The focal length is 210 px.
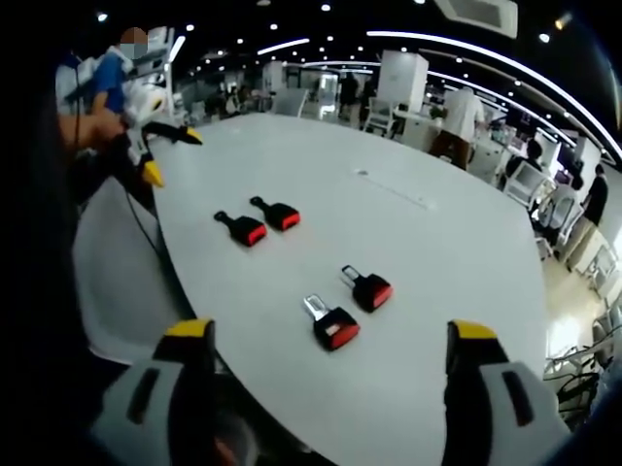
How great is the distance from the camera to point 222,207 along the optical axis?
1.553 ft

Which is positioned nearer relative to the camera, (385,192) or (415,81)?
(385,192)

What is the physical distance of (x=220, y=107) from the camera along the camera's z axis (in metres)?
4.18

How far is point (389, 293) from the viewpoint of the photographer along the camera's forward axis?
29.7 centimetres

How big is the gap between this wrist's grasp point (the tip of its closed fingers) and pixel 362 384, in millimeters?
159

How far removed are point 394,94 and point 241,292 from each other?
4.78 m

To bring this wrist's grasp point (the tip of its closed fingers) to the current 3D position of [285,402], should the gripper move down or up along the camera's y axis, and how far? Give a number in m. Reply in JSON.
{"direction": "down", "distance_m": 0.138}

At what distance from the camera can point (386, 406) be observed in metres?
0.18

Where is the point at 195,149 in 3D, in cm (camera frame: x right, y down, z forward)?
(-65.5, -46.1, 87.9)

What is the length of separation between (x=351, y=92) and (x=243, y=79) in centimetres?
305.6

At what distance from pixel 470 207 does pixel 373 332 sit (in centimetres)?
60.1

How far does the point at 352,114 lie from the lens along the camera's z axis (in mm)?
4401

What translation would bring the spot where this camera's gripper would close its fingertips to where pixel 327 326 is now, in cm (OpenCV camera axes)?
(0.6, 5.4, 11.9)

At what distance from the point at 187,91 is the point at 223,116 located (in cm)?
153.0

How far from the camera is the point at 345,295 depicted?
1.025 feet

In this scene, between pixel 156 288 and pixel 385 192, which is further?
pixel 385 192

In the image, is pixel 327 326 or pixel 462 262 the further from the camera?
pixel 462 262

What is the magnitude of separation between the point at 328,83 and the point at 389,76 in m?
1.85

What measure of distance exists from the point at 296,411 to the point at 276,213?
1.161ft

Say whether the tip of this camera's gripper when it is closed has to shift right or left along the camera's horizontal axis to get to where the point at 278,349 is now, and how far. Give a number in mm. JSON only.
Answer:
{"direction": "left", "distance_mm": 58}

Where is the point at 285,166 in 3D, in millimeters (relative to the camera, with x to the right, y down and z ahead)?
(-118, -240, 678)

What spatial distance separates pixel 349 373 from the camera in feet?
0.72

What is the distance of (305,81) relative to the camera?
15.710 feet

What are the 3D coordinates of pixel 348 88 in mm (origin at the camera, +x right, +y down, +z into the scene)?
(752, -3807, 4298)

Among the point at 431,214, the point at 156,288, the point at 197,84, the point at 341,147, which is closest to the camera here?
the point at 156,288

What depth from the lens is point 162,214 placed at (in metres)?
0.44

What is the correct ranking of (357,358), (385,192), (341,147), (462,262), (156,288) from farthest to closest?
1. (341,147)
2. (385,192)
3. (462,262)
4. (156,288)
5. (357,358)
